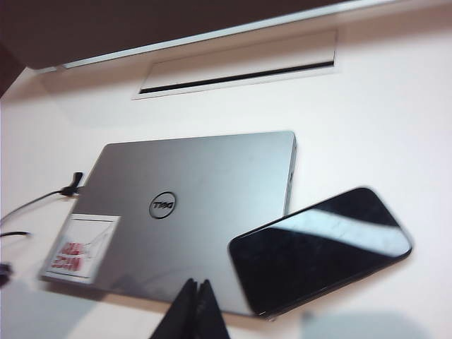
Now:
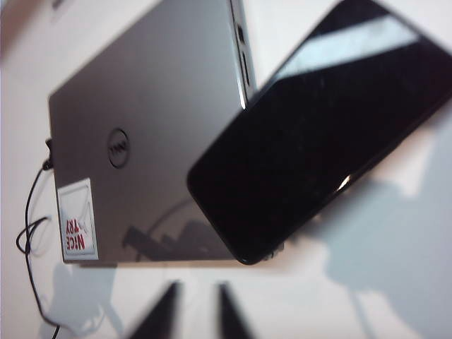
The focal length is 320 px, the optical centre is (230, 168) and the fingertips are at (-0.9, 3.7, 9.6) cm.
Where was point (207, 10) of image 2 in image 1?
[275, 154]
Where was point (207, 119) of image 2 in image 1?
[250, 215]
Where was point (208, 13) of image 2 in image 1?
[276, 156]
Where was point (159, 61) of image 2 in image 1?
[227, 167]
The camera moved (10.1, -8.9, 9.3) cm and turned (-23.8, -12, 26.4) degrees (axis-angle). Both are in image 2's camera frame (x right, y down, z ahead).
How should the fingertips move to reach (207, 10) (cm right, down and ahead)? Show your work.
In image 1: (275, 154)
Lens distortion: small
Corrected for the turn = (275, 154) rotated by (23.8, 12, -26.4) degrees = (308, -31)
Disparity in x = 308 − 207 = 101 px
Pixels from centre = 308 − 230 = 78 px
Depth = (focal length × move right − pixels from centre × move ahead) ÷ disparity = (320 × 10.1 − 78 × 9.3) ÷ 101 = (3232 − 725.4) ÷ 101 = 2506.6 ÷ 101 = 24.8 cm
Right of the camera = (x − centre x) × depth ÷ focal length = (207 − 230) × 24.8 ÷ 320 = -1.8 cm
Down from the camera = (y − centre y) × depth ÷ focal length = (10 − 168) × 24.8 ÷ 320 = -12.2 cm
From the fingertips = (right, down, depth) − fingertips = (-1.8, -12.2, 24.8) − (-0.9, 3.7, 9.6) = (-0.9, -15.9, 15.2) cm
Between the fingers? no
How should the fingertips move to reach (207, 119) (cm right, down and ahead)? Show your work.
In image 1: (250, 215)
Lens distortion: small
Corrected for the turn = (250, 215) rotated by (23.8, 12, -26.4) degrees = (308, 52)
Disparity in x = 308 − 207 = 101 px
Pixels from centre = 308 − 230 = 78 px
Depth = (focal length × move right − pixels from centre × move ahead) ÷ disparity = (320 × 10.1 − 78 × 9.3) ÷ 101 = (3232 − 725.4) ÷ 101 = 2506.6 ÷ 101 = 24.8 cm
Right of the camera = (x − centre x) × depth ÷ focal length = (207 − 230) × 24.8 ÷ 320 = -1.8 cm
Down from the camera = (y − centre y) × depth ÷ focal length = (119 − 168) × 24.8 ÷ 320 = -3.8 cm
From the fingertips = (right, down, depth) − fingertips = (-1.8, -3.8, 24.8) − (-0.9, 3.7, 9.6) = (-0.9, -7.5, 15.2) cm
Between the fingers? no
